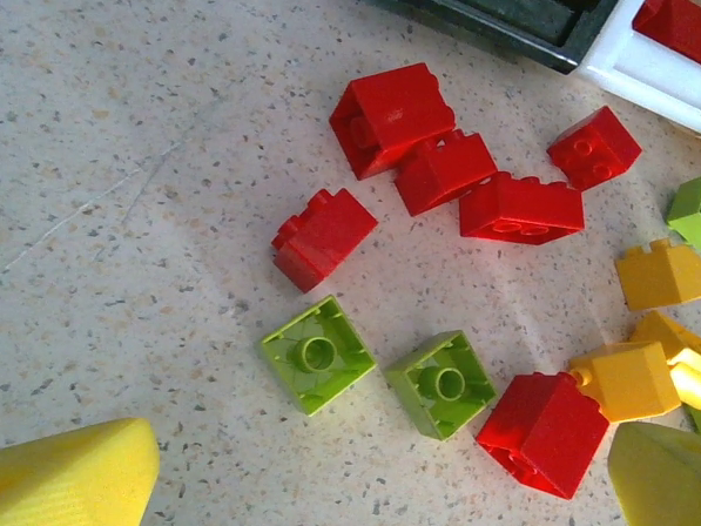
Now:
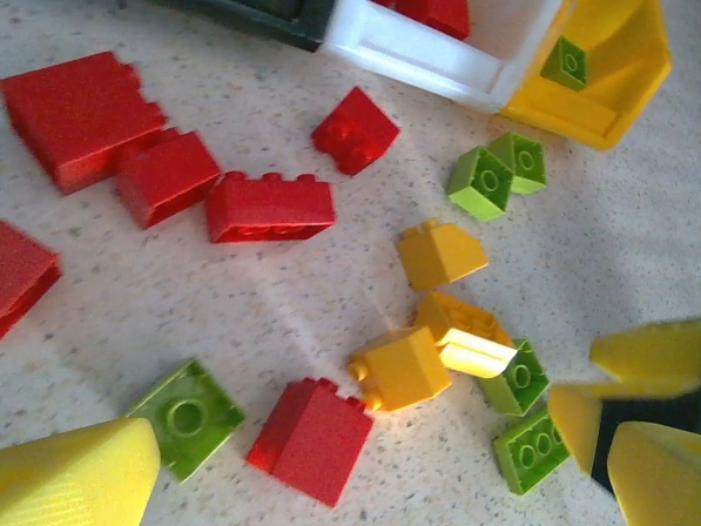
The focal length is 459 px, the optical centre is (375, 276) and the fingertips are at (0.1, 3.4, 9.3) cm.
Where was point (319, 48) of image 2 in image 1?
[574, 71]
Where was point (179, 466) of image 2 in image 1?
[441, 426]
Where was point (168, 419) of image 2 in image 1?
[436, 381]
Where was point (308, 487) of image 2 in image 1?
[546, 476]
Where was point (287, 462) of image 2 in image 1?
[530, 446]
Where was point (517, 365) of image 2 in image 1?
out of view
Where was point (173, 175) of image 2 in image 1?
[460, 169]
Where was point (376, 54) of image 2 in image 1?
[626, 78]
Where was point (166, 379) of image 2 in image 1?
[435, 345]
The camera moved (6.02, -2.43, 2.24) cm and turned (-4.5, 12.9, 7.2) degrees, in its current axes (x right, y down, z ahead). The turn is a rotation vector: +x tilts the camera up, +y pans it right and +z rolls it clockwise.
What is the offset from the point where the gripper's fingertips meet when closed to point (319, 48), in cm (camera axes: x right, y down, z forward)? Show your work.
Same point in image 1: (574, 71)
Lens distortion: small
With the camera's turn undone = (574, 71) rotated by (4.5, -12.9, -7.2) degrees = (438, 24)
Parallax in x = 438 - 319 = 119 px
Pixels from centre = 438 - 375 = 63 px
Depth = (focal length * move right - pixels from centre * move ahead) / parallax = (459 * 6.02 - 63 * 2.24) / 119 = (2763.18 - 141.12) / 119 = 2622.06 / 119 = 22.0 cm
Right of the camera = (x - centre x) * depth / focal length = (319 - 375) * 22.0 / 459 = -2.7 cm
Down from the camera = (y - centre y) * depth / focal length = (48 - 276) * 22.0 / 459 = -10.9 cm
From the fingertips = (right, down, depth) - fingertips = (-2.7, -10.9, 22.0) - (0.1, 3.4, 9.3) = (-2.8, -14.3, 12.7) cm
Between the fingers? no
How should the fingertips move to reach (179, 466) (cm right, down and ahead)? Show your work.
Same point in image 1: (441, 426)
Lens distortion: small
With the camera's turn undone = (441, 426) rotated by (4.5, -12.9, -7.2) degrees = (353, 383)
Parallax in x = 353 - 179 = 174 px
Pixels from centre = 353 - 375 = -22 px
Depth = (focal length * move right - pixels from centre * move ahead) / parallax = (459 * 6.02 - (-22) * 2.24) / 174 = (2763.18 - (-49.28)) / 174 = 2812.46 / 174 = 16.2 cm
Right of the camera ~ -7.0 cm
Down from the camera ~ 6.8 cm
From the fingertips = (right, down, depth) - fingertips = (-7.0, 6.8, 16.2) - (0.1, 3.4, 9.3) = (-7.1, 3.4, 6.9) cm
Between the fingers? no
